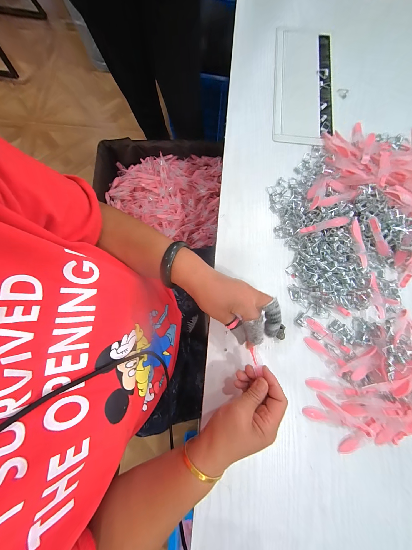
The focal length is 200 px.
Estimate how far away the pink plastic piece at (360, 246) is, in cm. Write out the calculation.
Edge pixels: (353, 220), (365, 268)
Actual size ~ 8.0 cm
Size in the image = sqrt((365 - 353)**2 + (268 - 220)**2) = 49 px
Distance from the camera = focal length * actual size / size in the image = 200 * 8.0 / 49 = 32.7 cm
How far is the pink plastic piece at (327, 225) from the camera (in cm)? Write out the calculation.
Edge pixels: (299, 230), (349, 219)
Actual size ~ 8.6 cm
Size in the image = sqrt((349 - 299)**2 + (230 - 219)**2) = 51 px
Distance from the camera = focal length * actual size / size in the image = 200 * 8.6 / 51 = 33.7 cm
